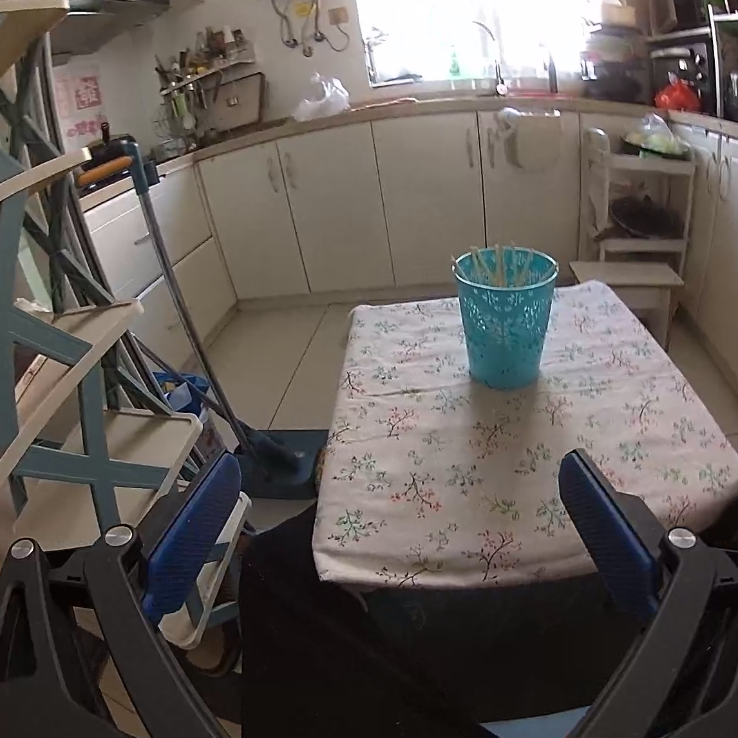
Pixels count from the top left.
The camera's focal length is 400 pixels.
the on-screen vertical direction for getting the flowered cloth at <452, 438> to the teal basket at <504, 324> is up
to get centred horizontally in the frame, the teal basket at <504, 324> needs to go left.
